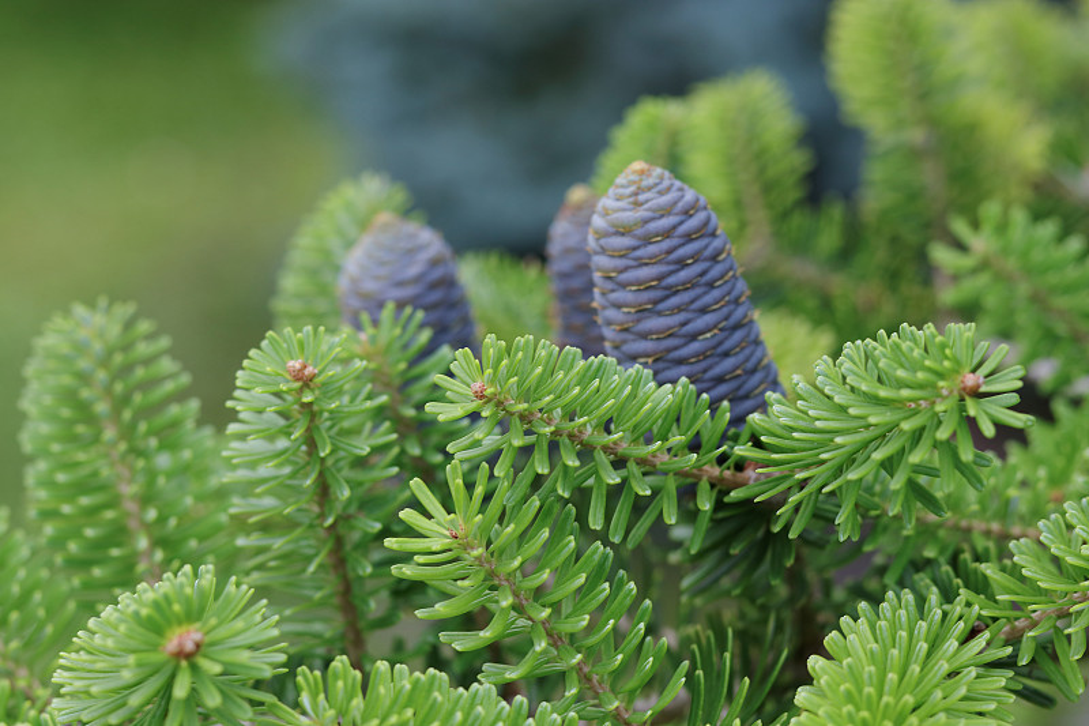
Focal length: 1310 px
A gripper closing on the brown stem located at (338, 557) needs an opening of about 3 mm.
